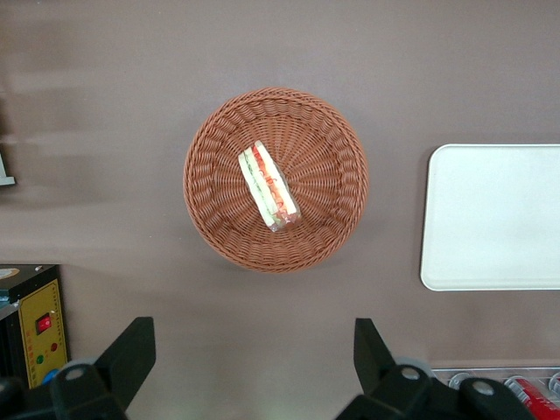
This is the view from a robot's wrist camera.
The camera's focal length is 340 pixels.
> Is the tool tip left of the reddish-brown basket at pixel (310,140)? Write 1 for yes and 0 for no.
1
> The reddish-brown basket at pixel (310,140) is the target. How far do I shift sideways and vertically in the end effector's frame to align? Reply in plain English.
The sideways and vertical offset from the gripper's axis to the reddish-brown basket at pixel (310,140) is 6.1 cm right and 10.7 cm up.
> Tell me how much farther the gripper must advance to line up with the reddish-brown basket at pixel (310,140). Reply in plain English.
The fingertips would draw level with the reddish-brown basket at pixel (310,140) after a forward move of 42.6 cm.
